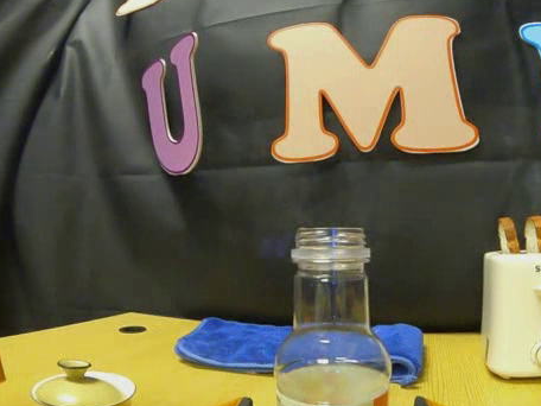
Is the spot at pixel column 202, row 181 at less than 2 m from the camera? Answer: Yes
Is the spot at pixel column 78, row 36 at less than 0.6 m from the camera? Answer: No
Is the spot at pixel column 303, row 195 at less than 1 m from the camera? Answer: Yes
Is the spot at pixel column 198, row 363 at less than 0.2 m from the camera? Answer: No
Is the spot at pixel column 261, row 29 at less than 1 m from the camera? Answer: Yes
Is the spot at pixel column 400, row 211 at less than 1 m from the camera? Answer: Yes
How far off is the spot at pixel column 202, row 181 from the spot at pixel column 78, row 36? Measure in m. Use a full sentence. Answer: The estimated distance from the spot at pixel column 202, row 181 to the spot at pixel column 78, row 36 is 0.746 m.
